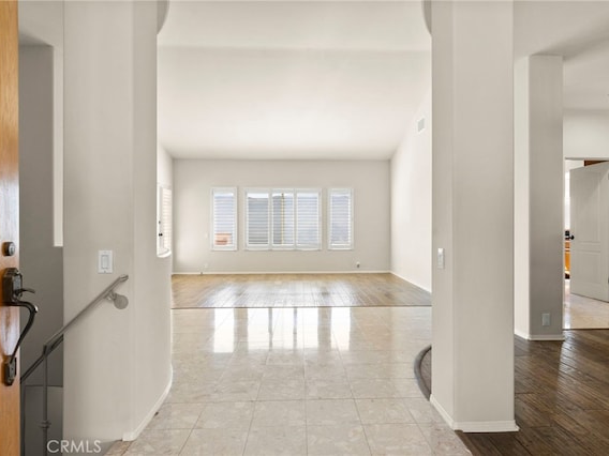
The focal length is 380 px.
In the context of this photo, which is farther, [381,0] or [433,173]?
[381,0]

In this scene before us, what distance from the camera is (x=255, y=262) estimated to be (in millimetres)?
10223

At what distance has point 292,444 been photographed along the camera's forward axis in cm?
218

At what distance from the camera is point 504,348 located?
2.28 metres

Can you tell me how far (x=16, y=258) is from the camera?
119 cm

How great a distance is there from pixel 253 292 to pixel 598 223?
6.10 metres

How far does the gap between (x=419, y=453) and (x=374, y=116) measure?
6.96 m

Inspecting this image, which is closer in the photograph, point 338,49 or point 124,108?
point 124,108

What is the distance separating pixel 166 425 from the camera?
2422 mm

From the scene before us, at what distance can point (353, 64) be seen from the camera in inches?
243

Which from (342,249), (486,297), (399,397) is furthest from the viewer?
(342,249)

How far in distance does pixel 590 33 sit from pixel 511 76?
2366 millimetres

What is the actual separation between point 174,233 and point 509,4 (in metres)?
9.25

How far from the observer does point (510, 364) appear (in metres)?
2.28

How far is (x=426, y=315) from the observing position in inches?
208

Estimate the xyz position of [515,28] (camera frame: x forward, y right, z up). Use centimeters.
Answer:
(368, 208, 198)

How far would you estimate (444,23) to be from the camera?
2.41m

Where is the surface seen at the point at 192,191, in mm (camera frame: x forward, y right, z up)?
(10211, -2971, 984)

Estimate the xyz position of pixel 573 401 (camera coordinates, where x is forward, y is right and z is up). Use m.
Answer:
(2.60, 1.89, -1.22)

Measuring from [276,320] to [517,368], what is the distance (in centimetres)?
290

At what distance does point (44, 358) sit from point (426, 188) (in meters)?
6.60

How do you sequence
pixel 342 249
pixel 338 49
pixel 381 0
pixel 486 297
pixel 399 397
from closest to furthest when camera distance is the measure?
pixel 486 297 → pixel 399 397 → pixel 381 0 → pixel 338 49 → pixel 342 249

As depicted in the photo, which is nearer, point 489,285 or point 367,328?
point 489,285
